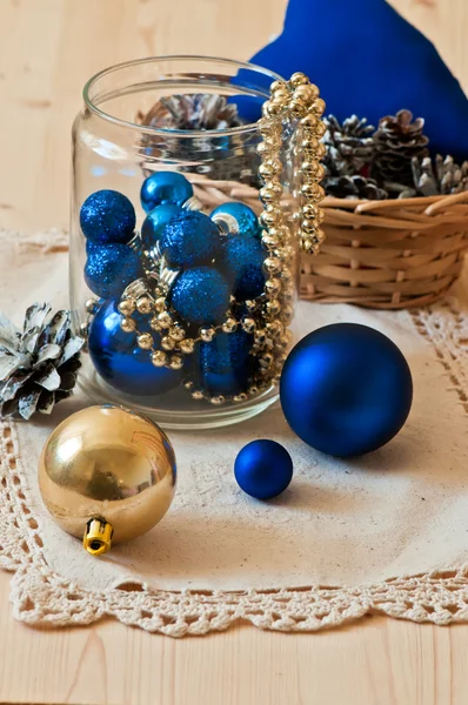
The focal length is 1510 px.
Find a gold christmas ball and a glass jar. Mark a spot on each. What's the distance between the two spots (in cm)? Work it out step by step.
Gold christmas ball: pixel (107, 476), depth ≈ 62.4 cm
Glass jar: pixel (179, 243), depth ≈ 67.4 cm
Difference across the image ≈ 10.4 cm
Depth difference = 67.4 - 62.4 = 5.0 cm
Straight-line distance = √(difference across the image² + depth difference²) = √(10.4² + 5.0²) = 11.5 cm
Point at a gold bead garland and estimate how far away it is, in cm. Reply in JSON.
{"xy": [272, 237], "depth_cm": 69.3}
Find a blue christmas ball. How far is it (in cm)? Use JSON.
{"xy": [346, 389], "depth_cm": 67.4}
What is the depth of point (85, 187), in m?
0.73
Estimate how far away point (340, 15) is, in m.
0.86
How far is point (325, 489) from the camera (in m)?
0.69
